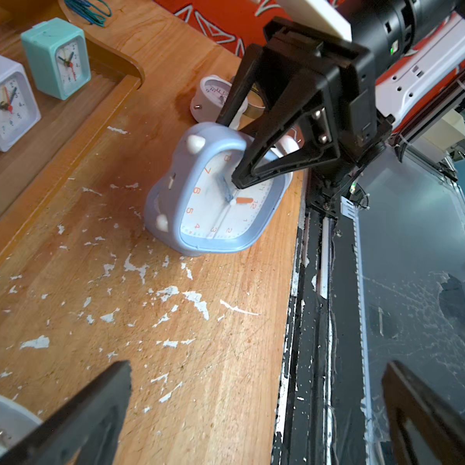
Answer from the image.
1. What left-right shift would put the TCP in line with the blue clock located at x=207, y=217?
left: 1.6 in
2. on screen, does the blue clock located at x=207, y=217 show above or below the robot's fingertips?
above
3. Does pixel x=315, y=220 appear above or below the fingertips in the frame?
above
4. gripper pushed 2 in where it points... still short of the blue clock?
yes
